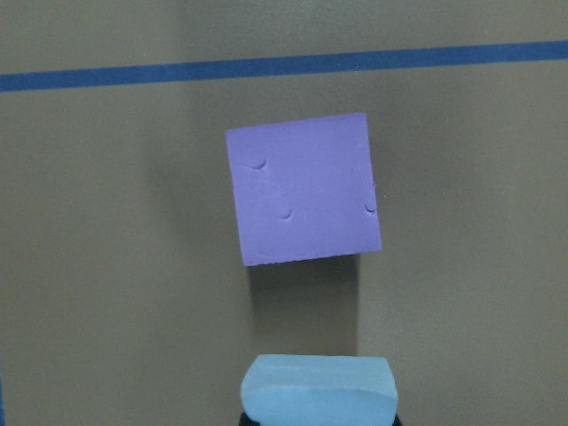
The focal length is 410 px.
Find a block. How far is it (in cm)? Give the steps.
Location: (303, 173)
Endpoints: (234, 198), (372, 181)
Apparent size = √((372 − 234)² + (198 − 181)²) = 139 px
Actual size ≈ 6.0 cm
Distance from the camera = focal length × actual size / apparent size = 410 × 6.0 / 139 = 17.7 cm
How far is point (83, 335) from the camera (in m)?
0.248
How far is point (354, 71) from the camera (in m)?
0.230
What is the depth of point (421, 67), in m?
0.229
